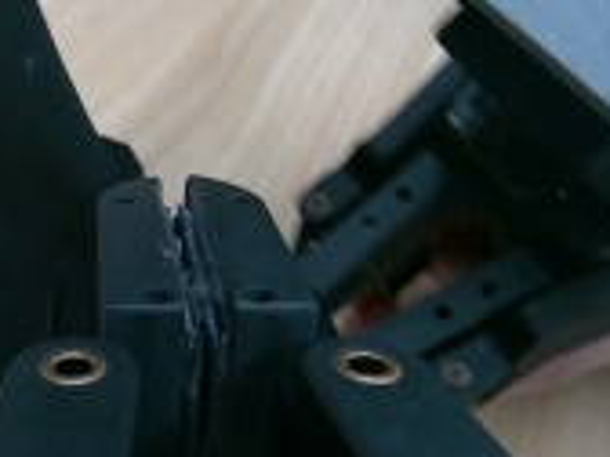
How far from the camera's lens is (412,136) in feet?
0.631

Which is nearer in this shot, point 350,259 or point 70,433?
point 70,433

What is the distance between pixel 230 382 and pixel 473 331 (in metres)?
0.096

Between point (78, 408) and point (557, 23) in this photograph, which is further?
point (557, 23)

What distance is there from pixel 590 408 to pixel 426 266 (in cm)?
11.2

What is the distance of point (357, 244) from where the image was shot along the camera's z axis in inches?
7.29

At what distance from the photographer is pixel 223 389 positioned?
0.286 feet

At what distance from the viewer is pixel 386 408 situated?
74mm

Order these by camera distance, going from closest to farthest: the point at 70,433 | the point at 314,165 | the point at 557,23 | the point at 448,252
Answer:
the point at 70,433
the point at 557,23
the point at 448,252
the point at 314,165

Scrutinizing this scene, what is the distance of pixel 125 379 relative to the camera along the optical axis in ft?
0.244

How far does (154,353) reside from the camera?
0.278ft

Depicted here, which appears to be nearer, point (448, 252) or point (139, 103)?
point (448, 252)

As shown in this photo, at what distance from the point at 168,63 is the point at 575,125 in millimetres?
165

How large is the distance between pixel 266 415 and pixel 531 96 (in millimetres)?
101

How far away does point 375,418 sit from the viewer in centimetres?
7.2

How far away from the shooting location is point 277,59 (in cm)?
31.9

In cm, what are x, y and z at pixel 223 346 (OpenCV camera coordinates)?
(-0.9, 1.3, 8.7)

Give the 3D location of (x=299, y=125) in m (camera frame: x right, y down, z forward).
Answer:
(-0.003, -0.038, 0.301)

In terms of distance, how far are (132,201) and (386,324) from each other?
3.11 inches

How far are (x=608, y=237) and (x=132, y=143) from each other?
0.144 meters

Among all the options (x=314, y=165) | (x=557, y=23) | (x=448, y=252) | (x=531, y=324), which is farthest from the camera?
(x=314, y=165)

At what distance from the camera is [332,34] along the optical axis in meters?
0.347

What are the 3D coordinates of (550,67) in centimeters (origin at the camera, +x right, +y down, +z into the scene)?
(3.8, -2.6, 13.9)
